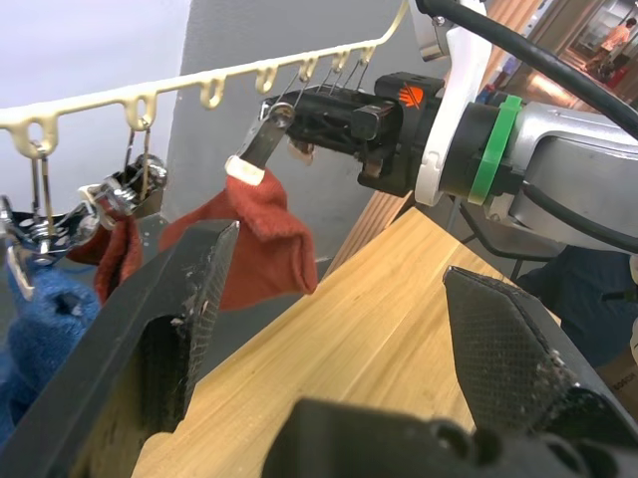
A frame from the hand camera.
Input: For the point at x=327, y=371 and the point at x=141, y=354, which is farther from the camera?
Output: The point at x=327, y=371.
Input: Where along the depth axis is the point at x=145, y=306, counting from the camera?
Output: 0.064 m.
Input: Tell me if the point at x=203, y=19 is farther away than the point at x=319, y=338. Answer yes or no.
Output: Yes.
